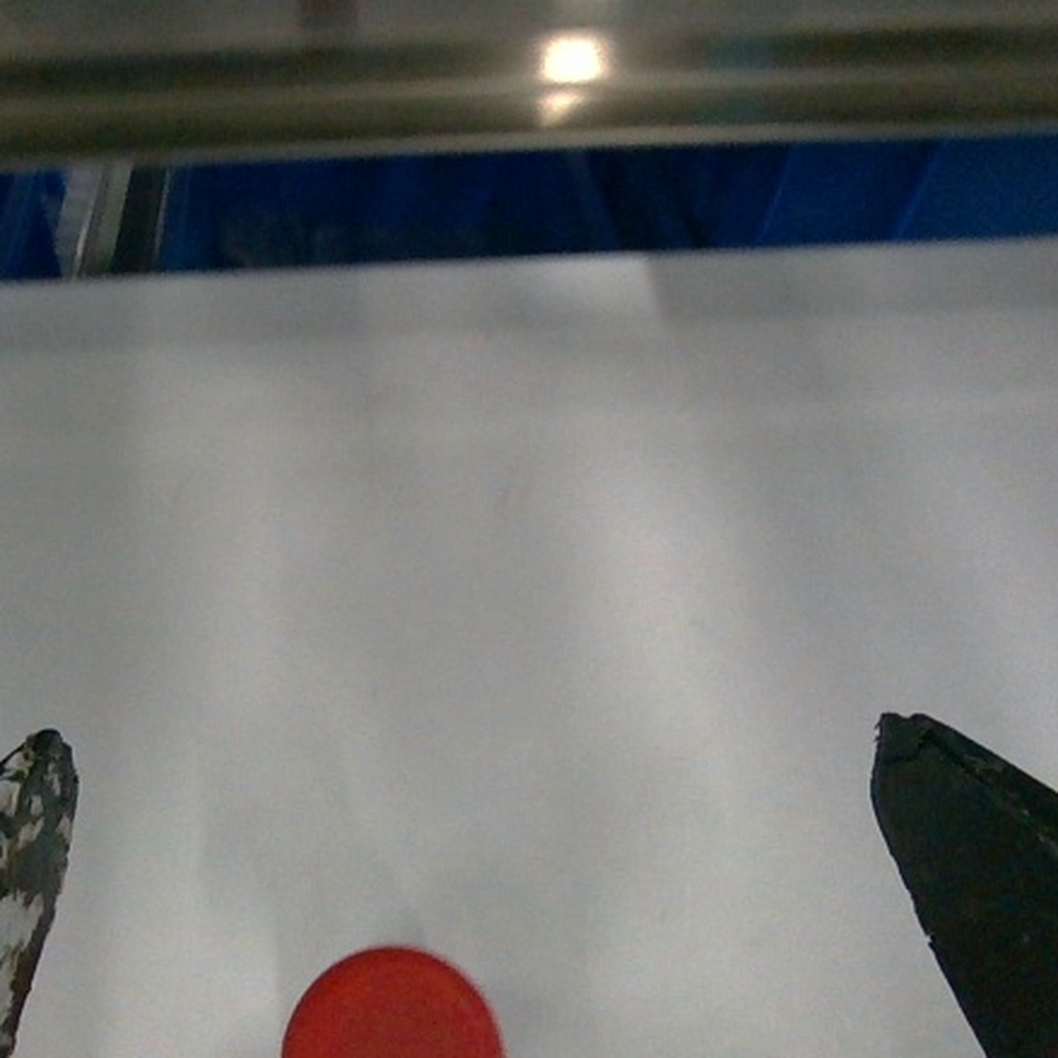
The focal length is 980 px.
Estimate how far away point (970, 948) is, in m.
0.089
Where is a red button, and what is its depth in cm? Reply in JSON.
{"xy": [391, 1023], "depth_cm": 16.0}
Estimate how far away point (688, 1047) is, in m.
0.228
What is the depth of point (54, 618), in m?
0.288
